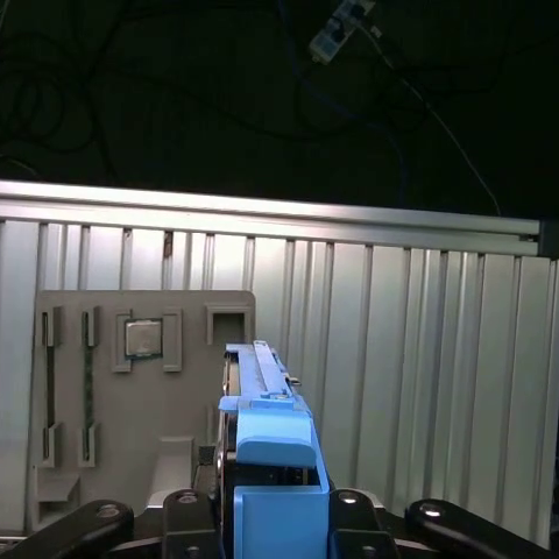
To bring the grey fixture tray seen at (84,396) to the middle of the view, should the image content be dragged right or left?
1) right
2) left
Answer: 1
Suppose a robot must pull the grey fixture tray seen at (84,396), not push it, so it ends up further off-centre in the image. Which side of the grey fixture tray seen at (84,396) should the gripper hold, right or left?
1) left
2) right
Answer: 1
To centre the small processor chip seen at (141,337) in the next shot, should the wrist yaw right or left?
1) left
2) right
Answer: 1
